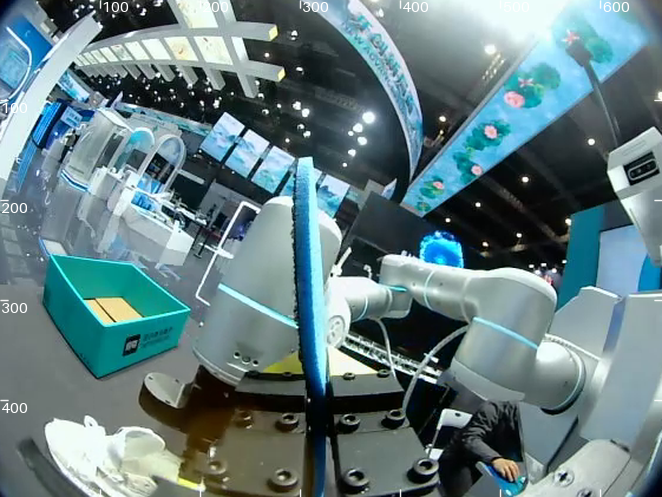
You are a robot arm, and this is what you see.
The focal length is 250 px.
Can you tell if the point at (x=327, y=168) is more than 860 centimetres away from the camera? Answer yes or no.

No

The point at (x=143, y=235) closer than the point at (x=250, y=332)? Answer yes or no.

No

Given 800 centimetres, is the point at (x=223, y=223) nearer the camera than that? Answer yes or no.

Yes

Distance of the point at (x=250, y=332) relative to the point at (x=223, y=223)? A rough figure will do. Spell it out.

Six hundred fifty-five centimetres

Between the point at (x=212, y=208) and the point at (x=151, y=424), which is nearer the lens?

The point at (x=151, y=424)

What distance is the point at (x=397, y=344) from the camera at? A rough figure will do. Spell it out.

Two hundred thirty-three centimetres

